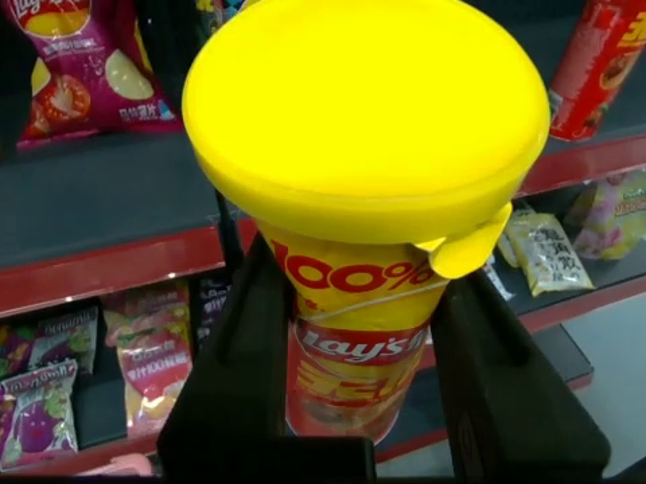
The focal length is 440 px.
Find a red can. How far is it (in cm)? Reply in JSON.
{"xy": [617, 24], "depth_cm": 41.2}
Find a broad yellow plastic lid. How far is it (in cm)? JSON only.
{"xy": [374, 159], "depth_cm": 6.4}
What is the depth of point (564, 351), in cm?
127.4
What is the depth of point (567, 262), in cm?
89.0
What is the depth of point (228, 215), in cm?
40.2
